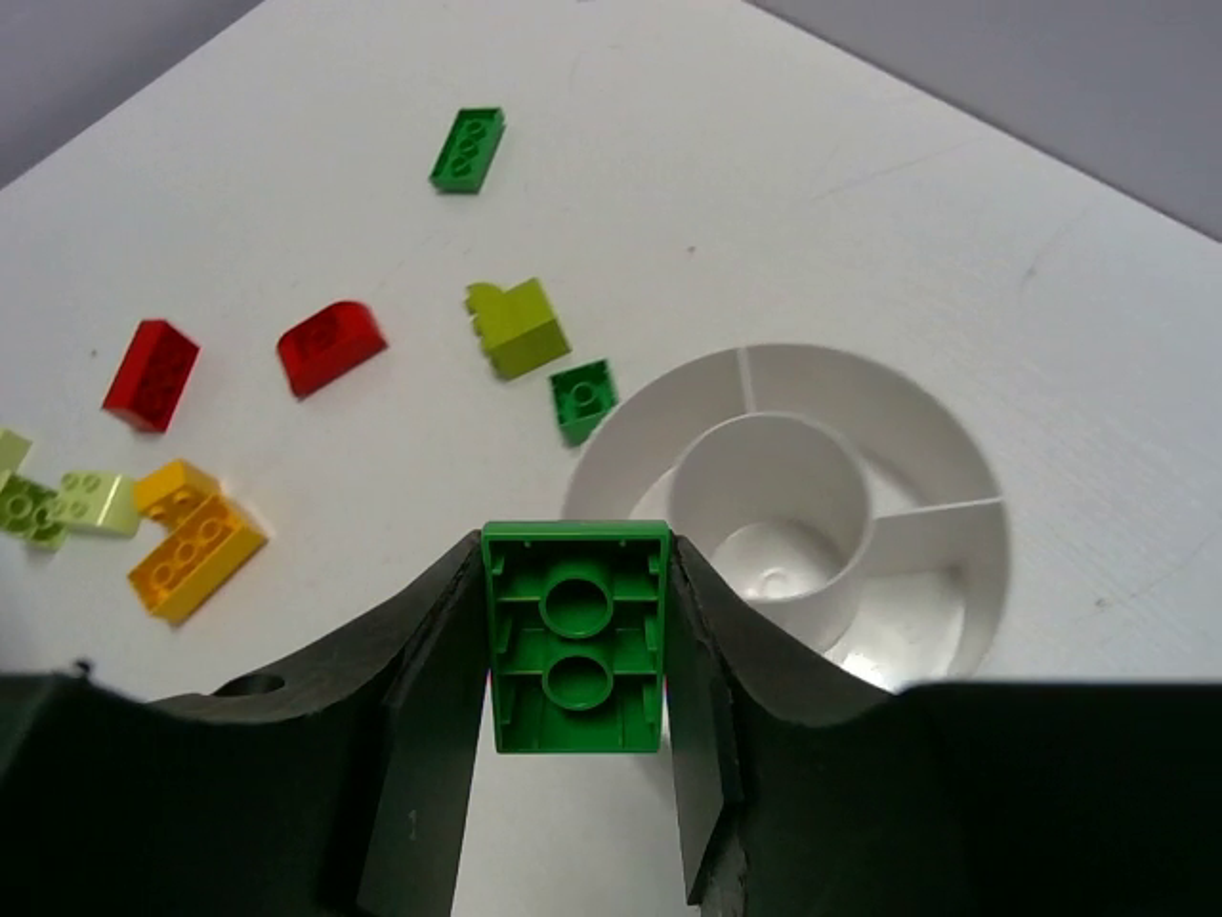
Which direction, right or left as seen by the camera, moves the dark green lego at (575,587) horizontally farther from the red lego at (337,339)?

Right

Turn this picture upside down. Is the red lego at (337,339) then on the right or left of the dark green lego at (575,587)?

Right

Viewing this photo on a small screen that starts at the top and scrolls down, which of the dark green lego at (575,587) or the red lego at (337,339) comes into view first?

The red lego

